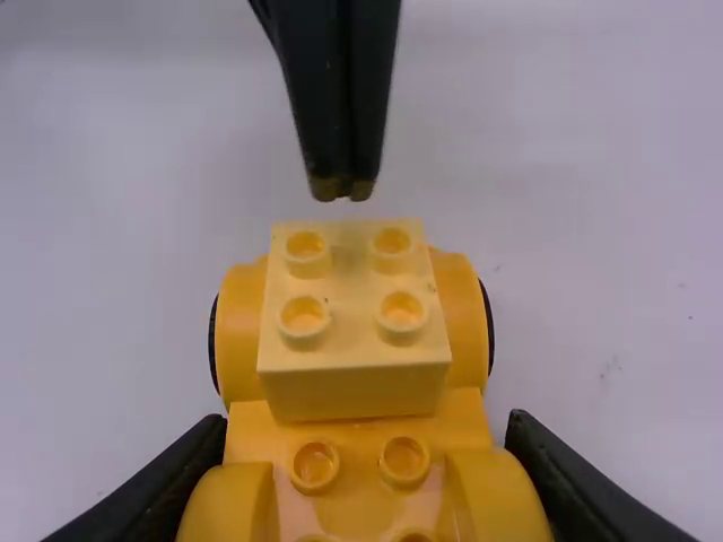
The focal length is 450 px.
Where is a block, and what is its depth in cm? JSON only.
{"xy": [355, 343], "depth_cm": 7.2}
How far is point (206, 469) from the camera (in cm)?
8.0
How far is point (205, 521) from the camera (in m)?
0.066
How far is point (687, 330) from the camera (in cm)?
12.3
